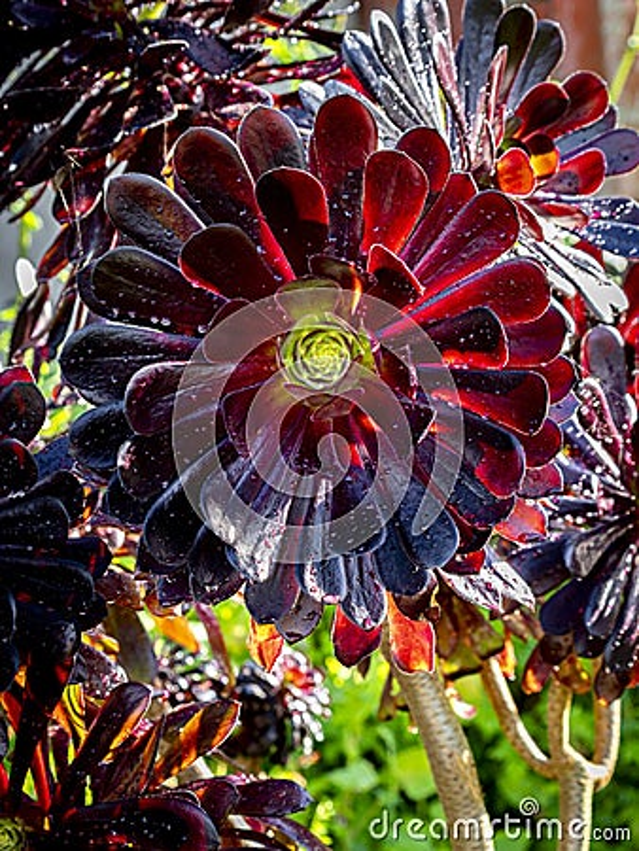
the black succulent rosette at (320, 373) depth estimate: 601 millimeters
closest to lens, the spot at (577, 517) or the spot at (469, 260): the spot at (469, 260)
the red-tinted leaf at (343, 165) camera depth: 599 millimeters
